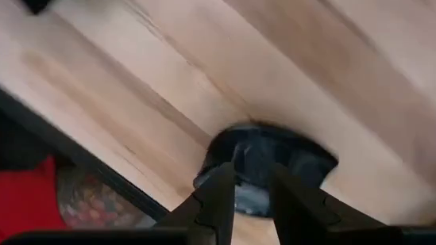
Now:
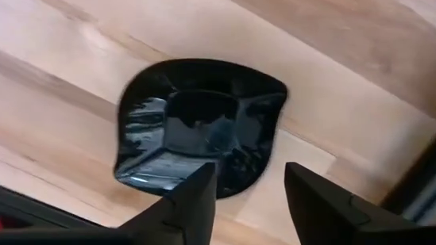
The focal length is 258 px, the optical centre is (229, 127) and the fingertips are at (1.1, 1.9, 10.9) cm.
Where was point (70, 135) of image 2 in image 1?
[163, 141]
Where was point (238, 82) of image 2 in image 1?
[298, 152]
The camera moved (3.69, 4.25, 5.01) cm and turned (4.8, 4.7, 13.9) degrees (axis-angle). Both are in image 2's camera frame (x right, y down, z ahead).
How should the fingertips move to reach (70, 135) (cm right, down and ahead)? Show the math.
In image 1: (163, 141)
Lens distortion: small
Without the rotation = (163, 141) rotated by (-4.8, -4.7, -13.9) degrees = (147, 182)
Shift in x = 147 − 70 = 77 px
Pixels from centre = 147 − 229 = -82 px
Depth = (focal length × move right − pixels from centre × move ahead) / shift = (258 × 3.69 − (-82) × 5.01) / 77 = (952.02 − (-410.82)) / 77 = 1362.84 / 77 = 17.7 cm
Right of the camera = (x − centre x) × depth / focal length = (70 − 229) × 17.7 / 258 = -10.9 cm
Down from the camera = (y − centre y) × depth / focal length = (135 − 127) × 17.7 / 258 = 0.5 cm
From the fingertips = (right, down, depth) − fingertips = (-10.9, 0.5, 17.7) − (1.1, 1.9, 10.9) = (-12.0, -1.4, 6.8) cm
Is that point where the fingertips would close? no
